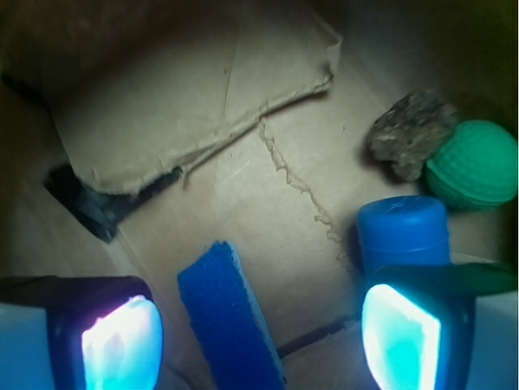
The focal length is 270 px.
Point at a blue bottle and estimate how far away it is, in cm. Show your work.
Location: (403, 231)
Edges: (357, 240), (447, 226)
Size in the image = sqrt((447 - 357)**2 + (240 - 226)**2) = 91 px
Real size ~ 3.4 cm
Depth = focal length * real size / size in the image = 270 * 3.4 / 91 = 10.1 cm
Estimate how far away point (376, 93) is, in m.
0.137
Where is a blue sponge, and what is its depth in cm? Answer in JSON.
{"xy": [229, 317], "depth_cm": 11.2}
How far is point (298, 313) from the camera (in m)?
0.133
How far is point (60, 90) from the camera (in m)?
0.147
